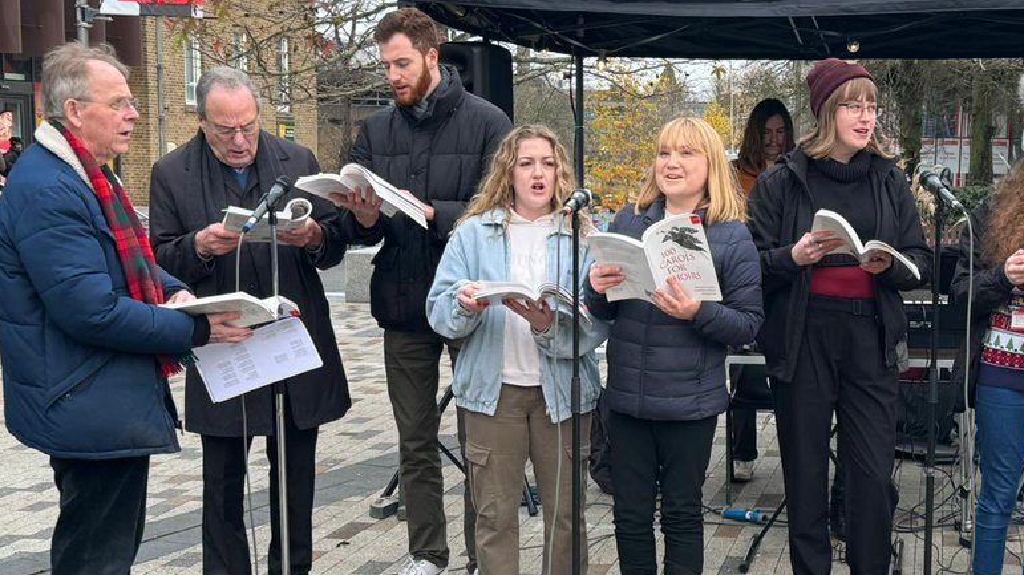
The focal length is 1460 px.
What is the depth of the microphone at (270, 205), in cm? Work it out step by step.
Edge pixels: (290, 177), (245, 234)
True size parallel to the image plane ≈ 22.8 cm
Size in pixels = sqrt((290 - 245)^2 + (234 - 177)^2) = 73 px
Distance = focal length * true size / size in pixels = 1460 * 22.8 / 73 = 456.0 cm
